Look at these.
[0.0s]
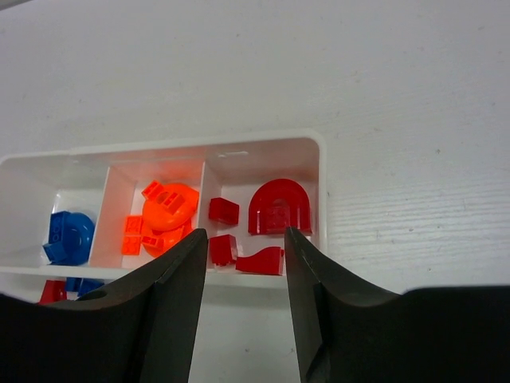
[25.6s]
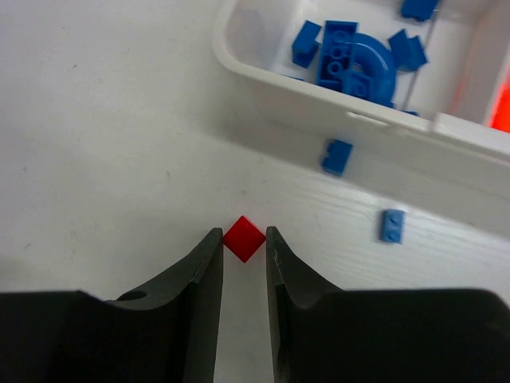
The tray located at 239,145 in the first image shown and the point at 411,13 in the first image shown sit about 208 millimeters from each other.
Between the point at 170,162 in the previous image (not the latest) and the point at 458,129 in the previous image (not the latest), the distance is 222 millimeters.
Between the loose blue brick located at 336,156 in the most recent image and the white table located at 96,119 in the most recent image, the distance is 135 millimeters.
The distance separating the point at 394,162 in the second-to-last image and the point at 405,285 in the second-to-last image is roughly 90 millimeters.
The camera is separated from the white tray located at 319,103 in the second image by 107 millimeters.
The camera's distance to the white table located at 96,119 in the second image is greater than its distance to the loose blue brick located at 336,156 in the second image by 26 millimeters.
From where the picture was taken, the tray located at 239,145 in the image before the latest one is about 214 millimeters away.
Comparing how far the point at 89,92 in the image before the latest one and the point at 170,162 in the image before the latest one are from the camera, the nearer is the point at 170,162 in the image before the latest one.
